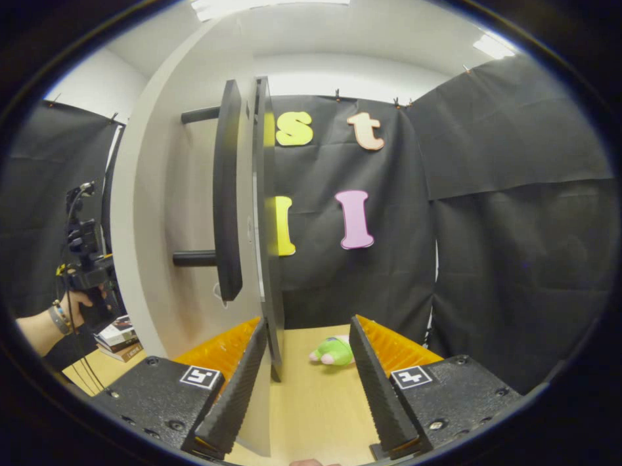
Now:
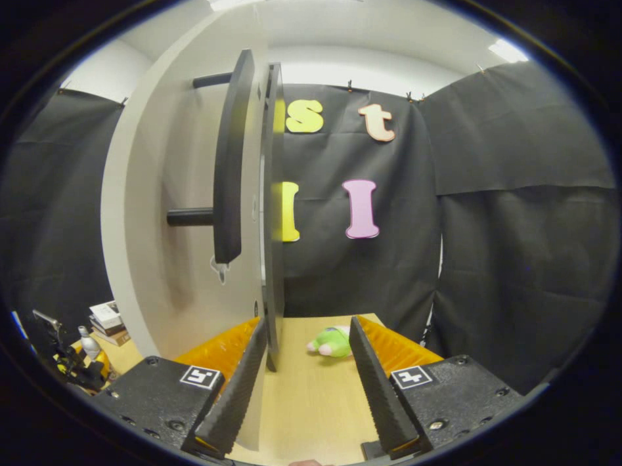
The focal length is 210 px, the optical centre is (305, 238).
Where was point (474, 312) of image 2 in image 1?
[473, 312]
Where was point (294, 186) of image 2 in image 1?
[287, 200]
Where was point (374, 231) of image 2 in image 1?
[369, 240]
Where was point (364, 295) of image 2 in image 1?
[363, 303]
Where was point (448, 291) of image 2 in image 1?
[446, 294]
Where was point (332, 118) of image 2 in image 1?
[321, 129]
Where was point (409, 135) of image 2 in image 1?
[398, 142]
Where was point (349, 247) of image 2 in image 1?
[345, 258]
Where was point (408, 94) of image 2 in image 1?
[395, 100]
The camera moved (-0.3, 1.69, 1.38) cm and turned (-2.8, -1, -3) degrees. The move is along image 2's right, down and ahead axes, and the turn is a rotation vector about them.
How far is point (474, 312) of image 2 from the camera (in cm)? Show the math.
Same point in image 1: (473, 312)
Lens distortion: too large to triangulate
Depth by eye ≈ 70.1 cm
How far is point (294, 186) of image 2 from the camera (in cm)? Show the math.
Same point in image 1: (287, 200)
Lens distortion: too large to triangulate
Depth by eye ≈ 96.0 cm
